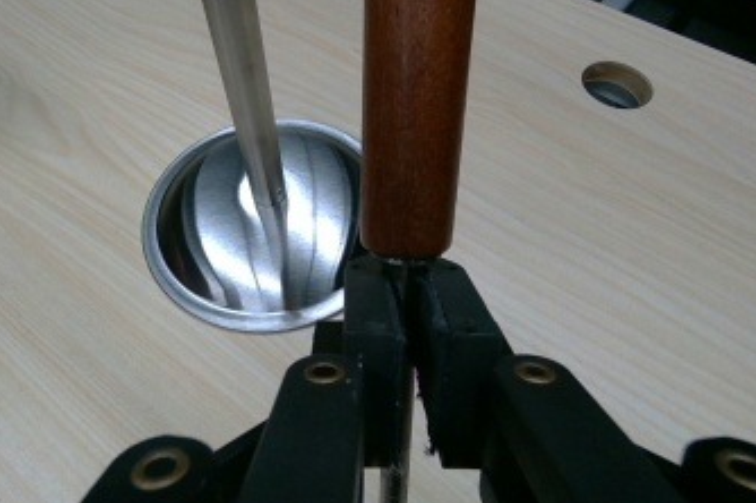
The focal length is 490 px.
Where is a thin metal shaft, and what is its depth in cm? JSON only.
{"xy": [229, 53], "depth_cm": 18.4}
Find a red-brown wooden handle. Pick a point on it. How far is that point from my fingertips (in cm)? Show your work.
Where the fingertips would meet: at (395, 293), depth ~ 11.2 cm
Red-brown wooden handle: at (419, 23), depth ~ 7.6 cm
Ahead = object depth - fingertip depth = 7.6 - 11.2 = -3.6 cm
Right of the fingertips ~ 0.1 cm
Down from the fingertips ~ -4.4 cm
Straight-line distance = sqrt(ahead**2 + right**2 + down**2) = sqrt((-3.6)**2 + 0.1**2 + (-4.4)**2) = 5.7 cm
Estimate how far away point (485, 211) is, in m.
0.292
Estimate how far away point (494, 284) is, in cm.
26.9
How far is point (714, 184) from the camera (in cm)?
30.5
